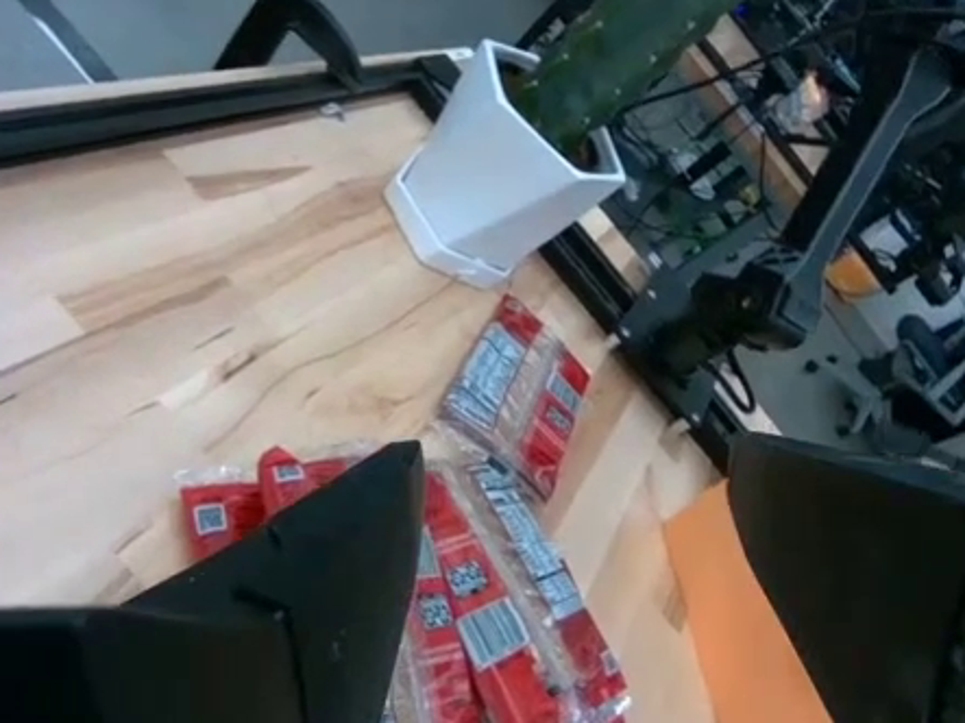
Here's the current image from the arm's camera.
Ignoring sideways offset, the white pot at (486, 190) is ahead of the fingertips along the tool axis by 43.2 cm.
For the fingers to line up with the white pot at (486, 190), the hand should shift 2.9 cm to the left.
